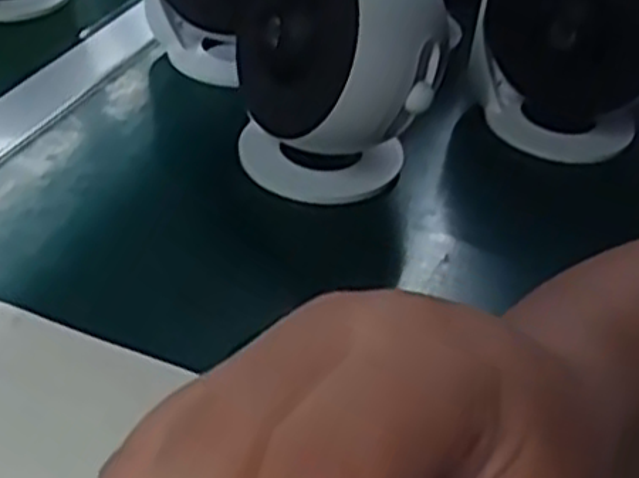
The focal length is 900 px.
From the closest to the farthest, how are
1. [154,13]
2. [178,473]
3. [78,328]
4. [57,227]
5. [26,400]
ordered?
1. [178,473]
2. [26,400]
3. [78,328]
4. [57,227]
5. [154,13]

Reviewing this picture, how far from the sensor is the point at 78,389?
36.9cm

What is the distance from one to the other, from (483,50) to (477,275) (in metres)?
0.172

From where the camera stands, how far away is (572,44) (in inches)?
21.25

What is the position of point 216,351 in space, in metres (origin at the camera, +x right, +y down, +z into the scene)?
(-0.046, 0.050, 0.410)

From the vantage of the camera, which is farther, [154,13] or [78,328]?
[154,13]

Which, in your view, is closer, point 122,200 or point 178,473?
point 178,473

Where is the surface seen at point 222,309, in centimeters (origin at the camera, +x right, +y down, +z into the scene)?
(-4.7, 3.4, 43.4)

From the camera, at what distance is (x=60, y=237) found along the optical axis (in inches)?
17.52

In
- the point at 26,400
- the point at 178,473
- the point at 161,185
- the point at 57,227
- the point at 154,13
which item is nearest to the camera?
the point at 178,473

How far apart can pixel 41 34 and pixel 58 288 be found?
0.961 feet

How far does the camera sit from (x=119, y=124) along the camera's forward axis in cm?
53.2

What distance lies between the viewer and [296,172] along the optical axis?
0.496 metres

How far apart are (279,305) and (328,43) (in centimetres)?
12.9

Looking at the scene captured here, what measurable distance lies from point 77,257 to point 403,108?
0.176 m

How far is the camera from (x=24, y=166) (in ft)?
1.603

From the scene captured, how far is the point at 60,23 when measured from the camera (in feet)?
2.133

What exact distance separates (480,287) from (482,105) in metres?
0.170

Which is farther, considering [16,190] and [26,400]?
[16,190]

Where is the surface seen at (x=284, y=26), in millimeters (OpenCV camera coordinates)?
(-17, -106, 446)

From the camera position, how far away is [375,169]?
503 millimetres

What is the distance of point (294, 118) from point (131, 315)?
127mm

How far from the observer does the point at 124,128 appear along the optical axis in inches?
20.94
